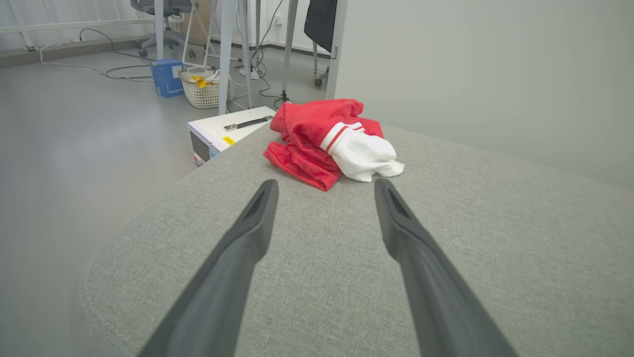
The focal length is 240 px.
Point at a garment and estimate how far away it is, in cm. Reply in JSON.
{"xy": [335, 142], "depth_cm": 26.9}
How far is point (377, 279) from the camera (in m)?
0.203
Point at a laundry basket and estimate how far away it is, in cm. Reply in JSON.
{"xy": [201, 95], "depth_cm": 116.4}
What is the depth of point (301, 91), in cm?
162.7
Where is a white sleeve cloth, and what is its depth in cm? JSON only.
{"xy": [362, 151], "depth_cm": 28.9}
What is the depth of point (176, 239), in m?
0.223
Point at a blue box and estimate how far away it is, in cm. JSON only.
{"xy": [166, 67], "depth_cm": 121.5}
